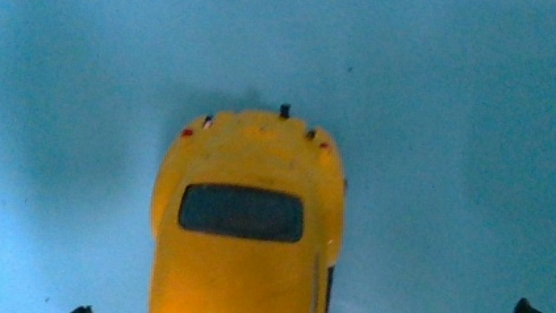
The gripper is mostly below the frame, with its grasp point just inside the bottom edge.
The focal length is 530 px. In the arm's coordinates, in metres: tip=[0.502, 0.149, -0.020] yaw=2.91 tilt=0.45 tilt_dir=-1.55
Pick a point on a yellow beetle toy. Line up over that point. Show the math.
Yellow beetle toy: at (242, 299)
Going straight down, the gripper lands at: (293, 311)
Offset right in the picture ≈ -0.010 m
Offset up in the picture ≈ 0.003 m
Picture right, in the arm's axes = (cos(yaw), sin(yaw)) = (cos(2.91), sin(2.91)) = (-0.973, 0.230)
Picture up, in the arm's axes = (-sin(yaw), cos(yaw)) = (-0.230, -0.973)
Move = offset right · picture right + offset up · picture up = -0.010 · (-0.973, 0.230) + 0.003 · (-0.230, -0.973) = (0.009, -0.005) m
New position = tip + move = (0.502, 0.149) + (0.009, -0.005) = (0.511, 0.144) m
Distance to move = √(0.009² + (-0.005)²) = 0.010 m
Lined up before the move (within 0.02 m)? 0.010 < 0.02, so yes
